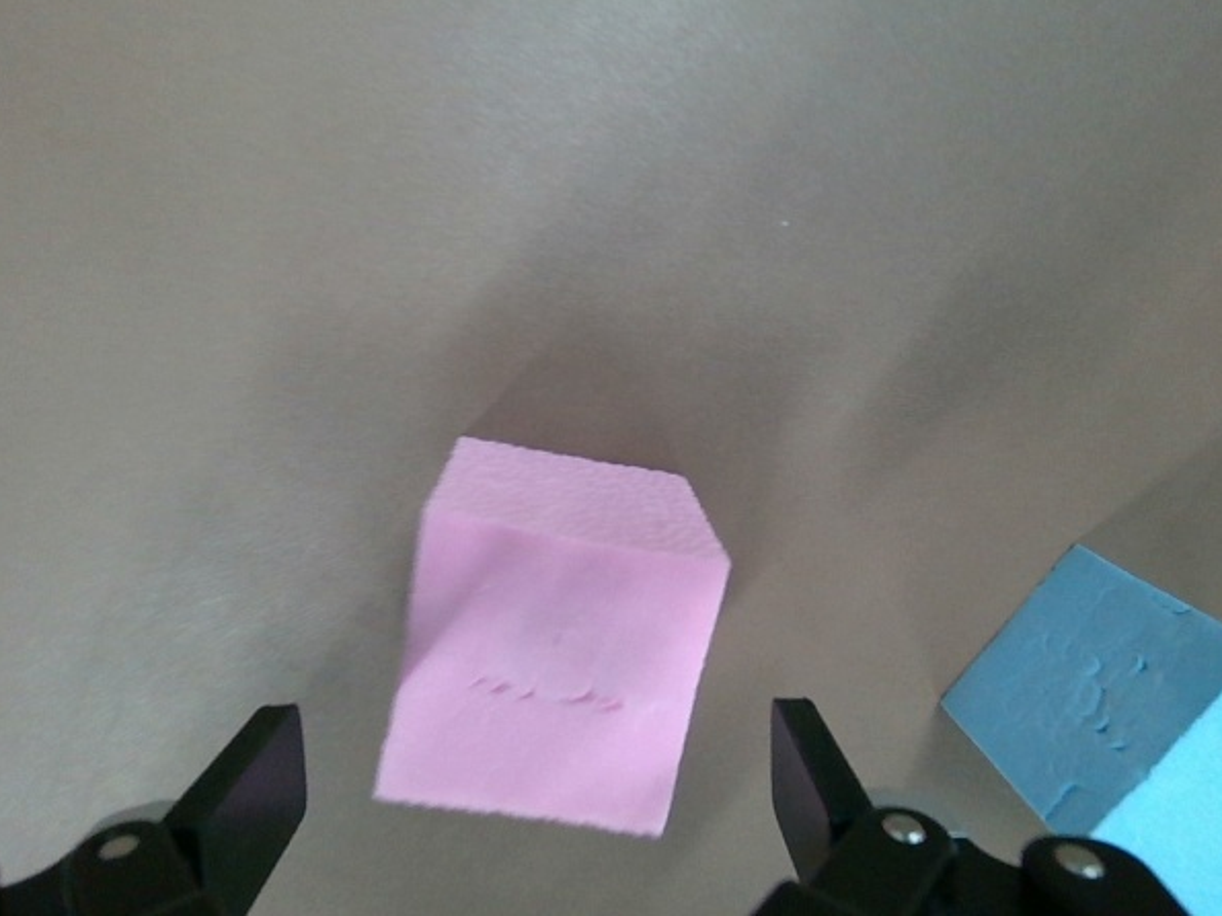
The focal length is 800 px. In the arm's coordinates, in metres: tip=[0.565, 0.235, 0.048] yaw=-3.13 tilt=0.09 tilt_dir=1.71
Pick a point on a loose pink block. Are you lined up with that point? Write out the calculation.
Loose pink block: at (551, 662)
Where the gripper would land: (537, 715)
Offset right in the image ≈ 0.004 m
Offset up in the image ≈ 0.015 m
Image right, in the arm's axes = (cos(yaw), sin(yaw)) = (cos(-3.13), sin(-3.13)) = (-1.000, -0.012)
Image up, in the arm's axes = (-sin(yaw), cos(yaw)) = (0.012, -1.000)
Move = offset right × image right + offset up × image up = 0.004 × (-1.000, -0.012) + 0.015 × (0.012, -1.000) = (-0.004, -0.015) m
Target = tip + move = (0.565, 0.235) + (-0.004, -0.015) = (0.561, 0.220) m
Length of the move = √((-0.004)² + (-0.015)²) = 0.016 m
Lined up (within 0.02 m)? 0.016 < 0.02, so yes
